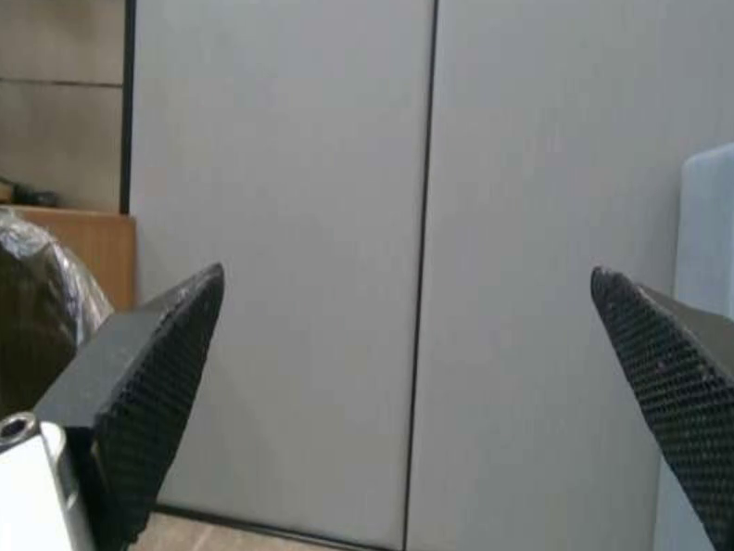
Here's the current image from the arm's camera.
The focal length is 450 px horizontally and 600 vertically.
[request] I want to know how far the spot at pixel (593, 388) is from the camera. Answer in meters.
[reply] 0.703 m
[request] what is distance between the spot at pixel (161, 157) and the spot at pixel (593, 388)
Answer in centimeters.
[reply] 78.3 cm
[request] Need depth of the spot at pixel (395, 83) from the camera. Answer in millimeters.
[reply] 712 mm
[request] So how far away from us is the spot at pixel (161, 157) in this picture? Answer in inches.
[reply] 31.5 in
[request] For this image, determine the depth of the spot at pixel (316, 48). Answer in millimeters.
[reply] 730 mm
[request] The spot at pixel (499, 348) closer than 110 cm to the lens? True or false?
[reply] true
